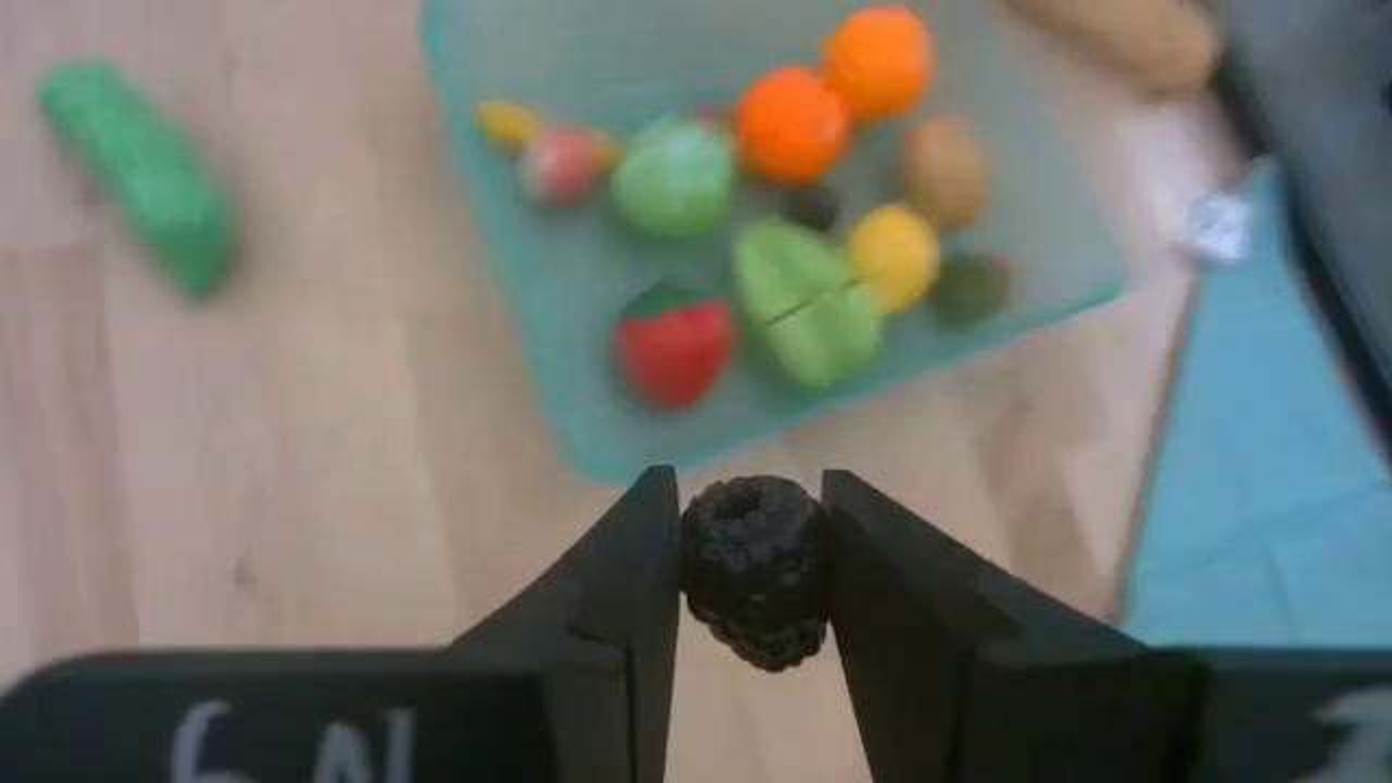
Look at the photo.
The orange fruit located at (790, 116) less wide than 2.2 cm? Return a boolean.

False

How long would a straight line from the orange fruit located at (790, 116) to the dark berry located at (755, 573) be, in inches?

Around 10.6 in

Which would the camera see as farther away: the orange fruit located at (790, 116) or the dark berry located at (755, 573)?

The orange fruit

